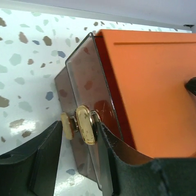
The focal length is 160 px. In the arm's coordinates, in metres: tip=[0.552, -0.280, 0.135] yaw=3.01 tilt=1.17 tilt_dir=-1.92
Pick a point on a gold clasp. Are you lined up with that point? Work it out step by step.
Gold clasp: at (85, 124)
Where the gripper would land if it went straight down: (79, 125)
Gap right in the image ≈ 0.004 m
Gap up in the image ≈ 0.000 m
Image right, in the arm's axes = (cos(yaw), sin(yaw)) = (cos(3.01), sin(3.01)) = (-0.991, 0.131)
Image up, in the arm's axes = (-sin(yaw), cos(yaw)) = (-0.131, -0.991)
Move = gap right × image right + gap up × image up = 0.004 × (-0.991, 0.131) + 0.000 × (-0.131, -0.991) = (-0.004, 0.001) m
New position = tip + move = (0.552, -0.280) + (-0.004, 0.001) = (0.548, -0.279) m
Distance to move = √((-0.004)² + 0.001²) = 0.004 m
Lined up (within 0.02 m)? 0.004 < 0.02, so yes
